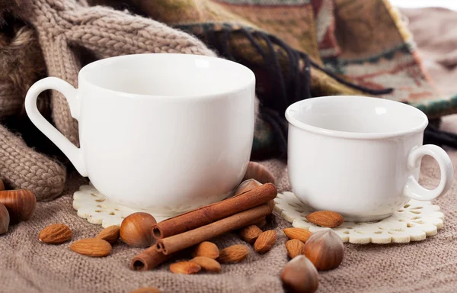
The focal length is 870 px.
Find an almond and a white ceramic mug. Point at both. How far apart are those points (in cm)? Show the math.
Almond: pixel (91, 247), depth ≈ 47.7 cm
White ceramic mug: pixel (158, 129), depth ≈ 47.9 cm
Offset in the image plane ≈ 7.4 cm
Depth offset = 47.9 - 47.7 = 0.2 cm
Distance = sqrt(offset in the image plane^2 + depth offset^2) = sqrt(7.4^2 + 0.2^2) = 7.4 cm
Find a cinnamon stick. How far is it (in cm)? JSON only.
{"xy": [215, 212], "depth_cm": 49.6}
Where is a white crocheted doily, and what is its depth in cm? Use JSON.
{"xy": [370, 232], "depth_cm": 50.3}
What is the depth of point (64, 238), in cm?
49.2
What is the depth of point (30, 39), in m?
0.562
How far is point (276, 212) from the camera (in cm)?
53.4
